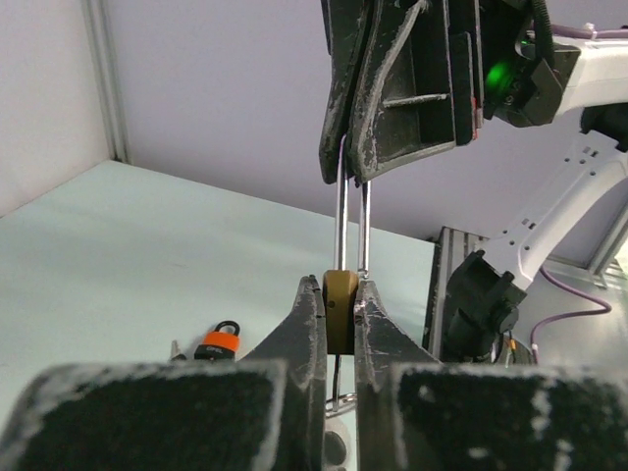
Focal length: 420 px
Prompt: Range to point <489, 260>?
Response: 0.501 m

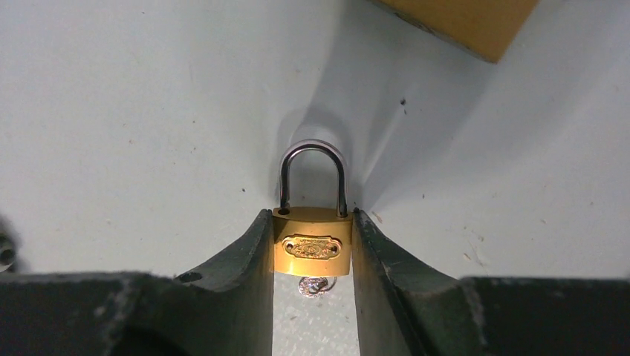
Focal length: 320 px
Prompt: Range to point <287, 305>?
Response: 0.184 m

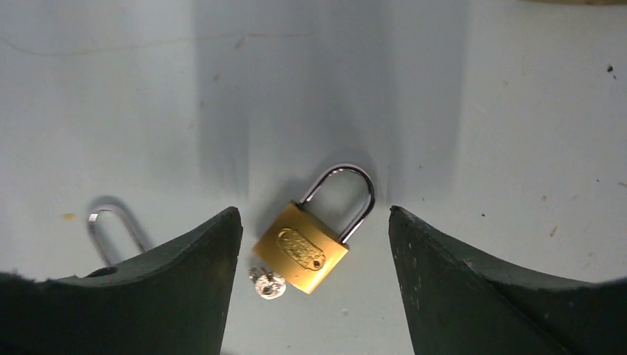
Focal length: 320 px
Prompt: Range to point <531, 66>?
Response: 0.143 m

